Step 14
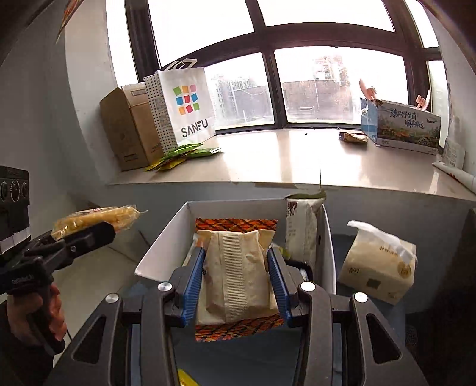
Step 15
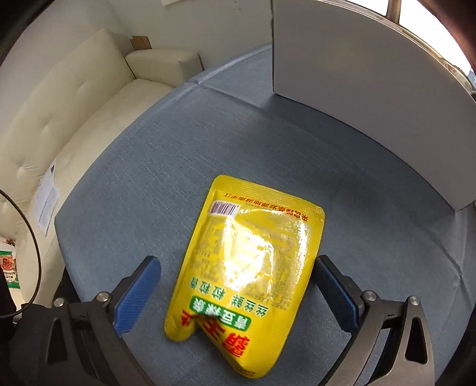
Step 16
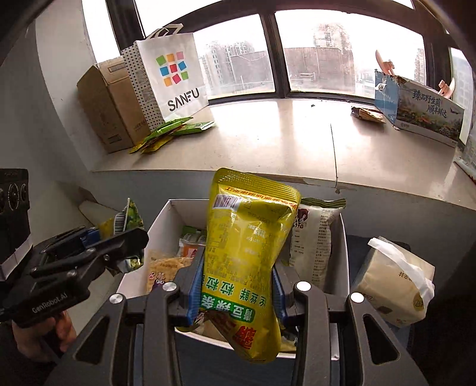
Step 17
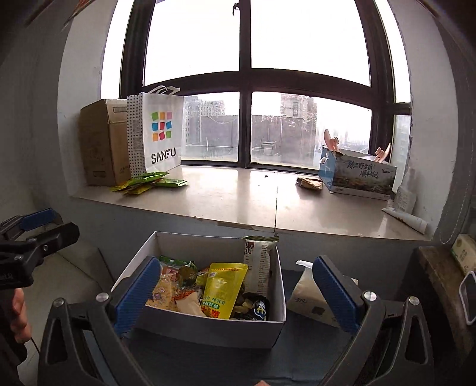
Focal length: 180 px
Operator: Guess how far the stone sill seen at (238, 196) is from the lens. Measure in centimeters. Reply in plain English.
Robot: About 59.5 centimeters.
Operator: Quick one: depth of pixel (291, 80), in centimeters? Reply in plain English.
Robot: Maybe 70.8 centimeters.
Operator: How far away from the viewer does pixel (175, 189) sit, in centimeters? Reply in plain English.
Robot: 65.0 centimeters.
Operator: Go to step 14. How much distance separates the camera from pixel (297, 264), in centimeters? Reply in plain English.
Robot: It's about 22.4 centimeters away.
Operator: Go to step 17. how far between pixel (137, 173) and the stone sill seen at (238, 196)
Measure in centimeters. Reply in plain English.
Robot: It's about 51.2 centimeters.
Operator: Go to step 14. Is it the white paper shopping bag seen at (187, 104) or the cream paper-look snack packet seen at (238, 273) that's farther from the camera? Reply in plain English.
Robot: The white paper shopping bag is the more distant one.
